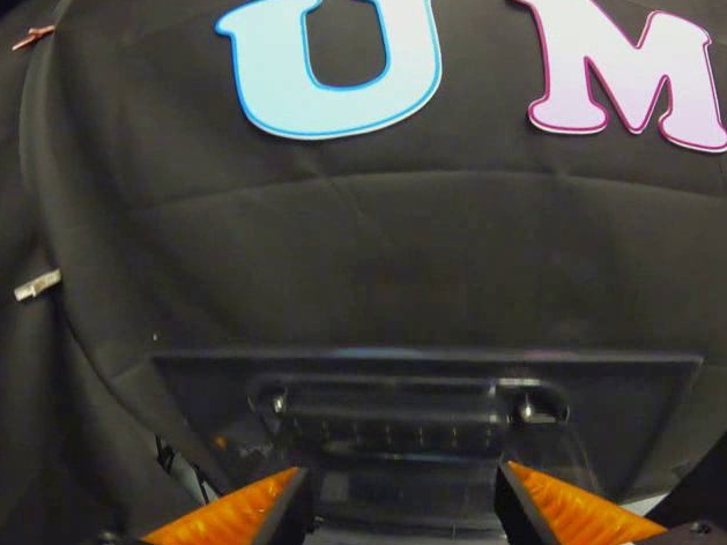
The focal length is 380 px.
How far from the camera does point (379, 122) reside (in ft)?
1.569

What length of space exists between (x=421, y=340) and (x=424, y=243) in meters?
0.189

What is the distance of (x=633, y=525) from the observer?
0.064 m

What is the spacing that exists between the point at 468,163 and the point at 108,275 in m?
0.680

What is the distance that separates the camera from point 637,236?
1.544ft

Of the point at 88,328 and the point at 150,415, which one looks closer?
the point at 88,328

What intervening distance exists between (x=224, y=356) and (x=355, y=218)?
0.356 metres

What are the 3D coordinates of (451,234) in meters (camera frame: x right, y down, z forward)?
(0.123, -0.064, 0.530)

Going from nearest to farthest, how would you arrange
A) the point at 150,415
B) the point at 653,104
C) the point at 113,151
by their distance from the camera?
the point at 653,104
the point at 113,151
the point at 150,415

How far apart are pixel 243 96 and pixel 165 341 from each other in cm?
54.9

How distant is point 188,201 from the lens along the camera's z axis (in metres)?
0.556

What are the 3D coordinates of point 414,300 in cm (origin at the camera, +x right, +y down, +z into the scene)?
(7.8, 4.9, 58.0)

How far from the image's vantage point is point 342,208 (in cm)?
53.5

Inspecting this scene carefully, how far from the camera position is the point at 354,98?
0.467m

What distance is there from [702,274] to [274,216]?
0.712m

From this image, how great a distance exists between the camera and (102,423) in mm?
669

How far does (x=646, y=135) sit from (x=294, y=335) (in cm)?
67.6

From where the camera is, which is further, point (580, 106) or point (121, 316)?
point (121, 316)

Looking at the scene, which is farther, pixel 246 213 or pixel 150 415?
pixel 150 415

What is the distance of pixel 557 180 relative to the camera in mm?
469

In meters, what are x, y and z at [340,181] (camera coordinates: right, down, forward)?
(-0.034, -0.147, 0.519)

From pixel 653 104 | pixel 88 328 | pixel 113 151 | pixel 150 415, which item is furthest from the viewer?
pixel 150 415

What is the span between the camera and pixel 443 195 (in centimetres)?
50.8
